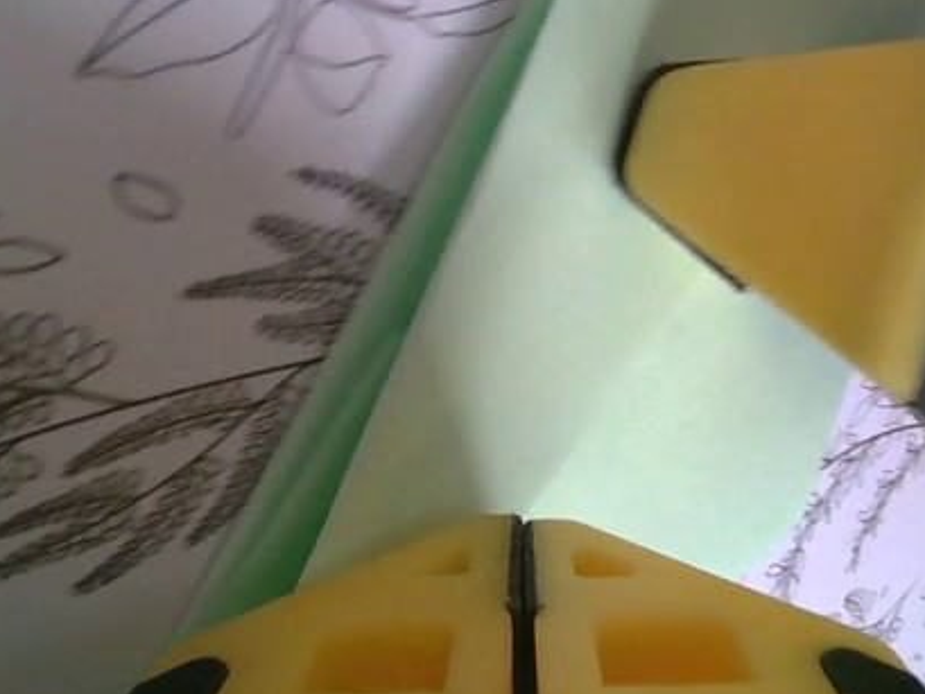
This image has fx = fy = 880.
Operator: To line the hand up with the paper located at (543, 349), how far left or right, and how far up or down in cm? Number only. Use signs: + is right and up.
Robot: (0.3, 1.5)
Operator: How far does the arm still need to advance before the fingertips are even with the paper located at (543, 349) in cm? Number only.
Robot: 1.8
